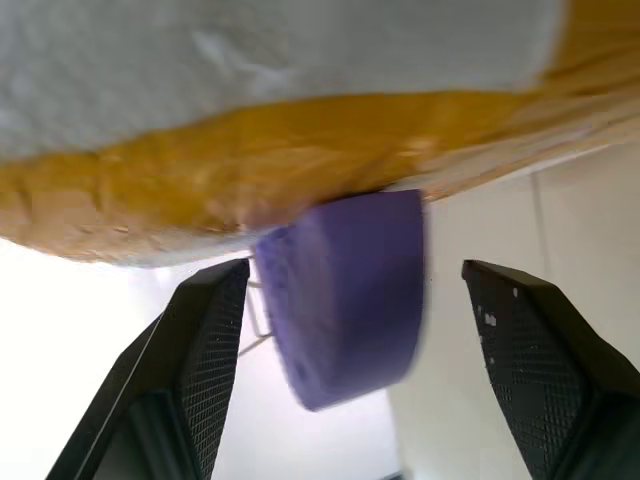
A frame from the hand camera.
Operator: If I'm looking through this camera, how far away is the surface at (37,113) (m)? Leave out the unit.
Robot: 0.064
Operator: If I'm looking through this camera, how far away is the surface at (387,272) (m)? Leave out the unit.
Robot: 0.085
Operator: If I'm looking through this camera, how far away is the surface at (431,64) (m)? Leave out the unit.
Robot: 0.061
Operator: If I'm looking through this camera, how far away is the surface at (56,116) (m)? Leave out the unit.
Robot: 0.064
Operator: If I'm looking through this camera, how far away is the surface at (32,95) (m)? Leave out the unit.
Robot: 0.061
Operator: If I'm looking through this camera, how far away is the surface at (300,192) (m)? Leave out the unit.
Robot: 0.076
